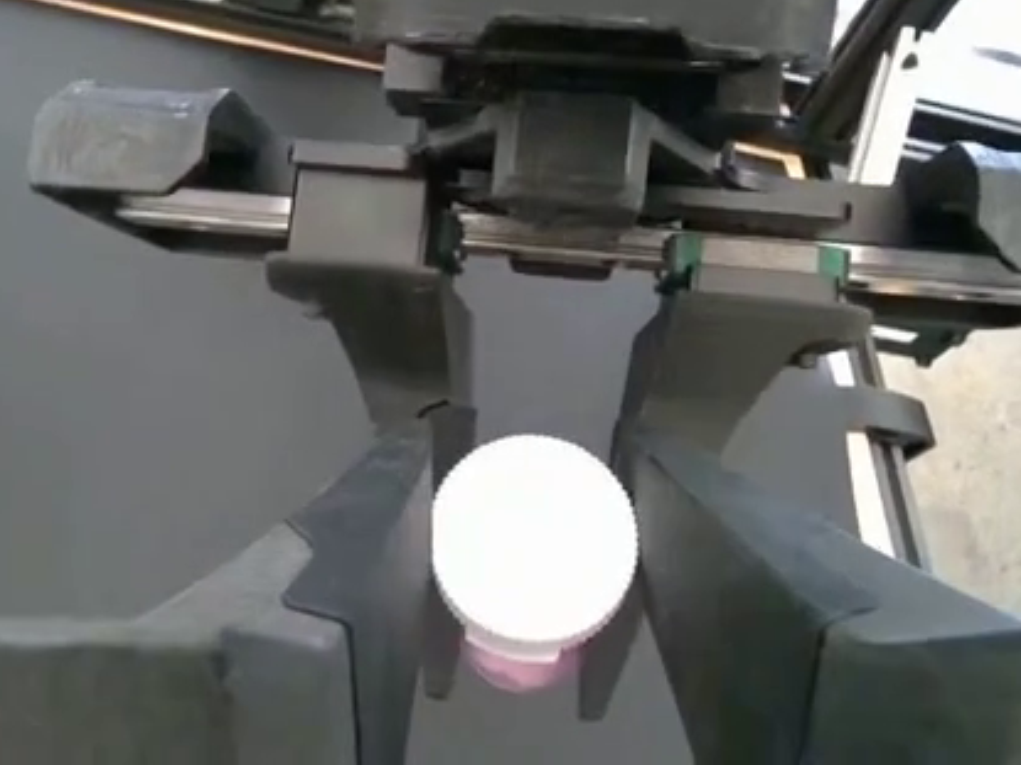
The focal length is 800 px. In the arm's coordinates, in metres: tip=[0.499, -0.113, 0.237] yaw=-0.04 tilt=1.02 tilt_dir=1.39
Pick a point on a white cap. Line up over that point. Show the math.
White cap: at (535, 520)
Spot straight below the gripper: (525, 469)
Offset right in the picture ≈ -0.001 m
Offset up in the picture ≈ -0.009 m
Picture right, in the arm's axes = (cos(yaw), sin(yaw)) = (cos(-0.04), sin(-0.04)) = (0.999, -0.040)
Picture up, in the arm's axes = (-sin(yaw), cos(yaw)) = (0.040, 0.999)
Move = offset right × picture right + offset up × picture up = -0.001 × (0.999, -0.040) + (-0.009) × (0.040, 0.999) = (-0.001, -0.009) m
Goal = tip + move = (0.499, -0.113) + (-0.001, -0.009) = (0.498, -0.122) m
Length of the move = √((-0.001)² + (-0.009)²) = 0.009 m
Lined up to begin with (within 0.02 m)? 0.009 < 0.02, so yes
